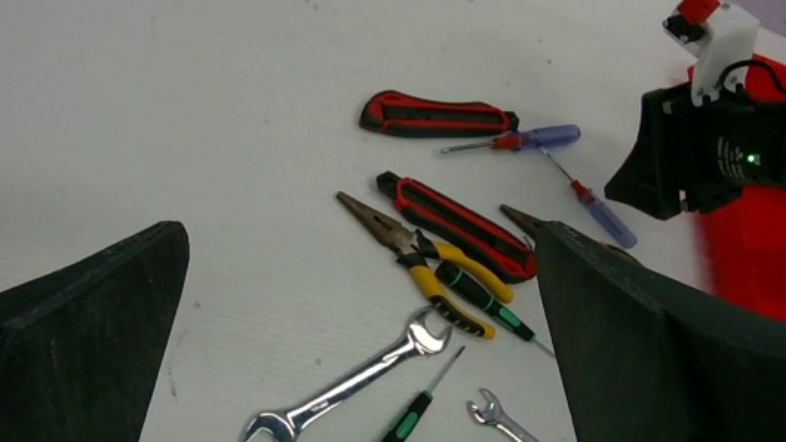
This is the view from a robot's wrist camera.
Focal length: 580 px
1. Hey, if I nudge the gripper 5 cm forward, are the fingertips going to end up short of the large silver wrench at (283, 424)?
no
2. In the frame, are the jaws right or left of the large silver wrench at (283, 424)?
right
